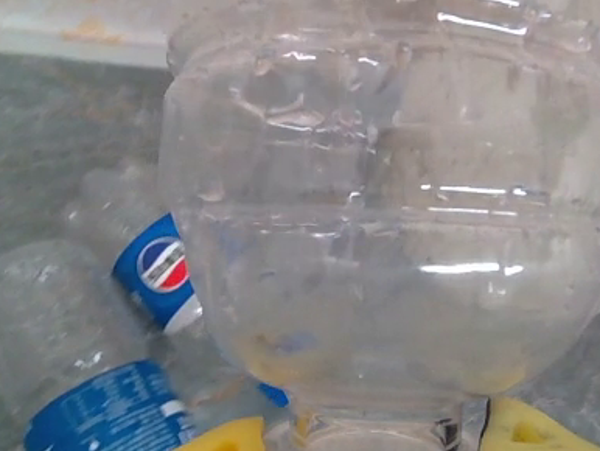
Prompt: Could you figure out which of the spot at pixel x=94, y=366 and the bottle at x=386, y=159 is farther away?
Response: The spot at pixel x=94, y=366 is further away.

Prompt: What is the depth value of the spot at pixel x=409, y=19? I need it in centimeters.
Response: Estimated at 7.0 centimeters.

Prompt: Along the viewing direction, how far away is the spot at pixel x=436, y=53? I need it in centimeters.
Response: Its depth is about 6.9 centimeters.

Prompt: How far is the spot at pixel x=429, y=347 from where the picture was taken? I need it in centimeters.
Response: Looks like 6.9 centimeters.

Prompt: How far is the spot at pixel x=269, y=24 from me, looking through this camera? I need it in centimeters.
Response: 7.4 centimeters.

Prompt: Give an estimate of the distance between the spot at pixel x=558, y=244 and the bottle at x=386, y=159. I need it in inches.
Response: 0.9 inches or so.

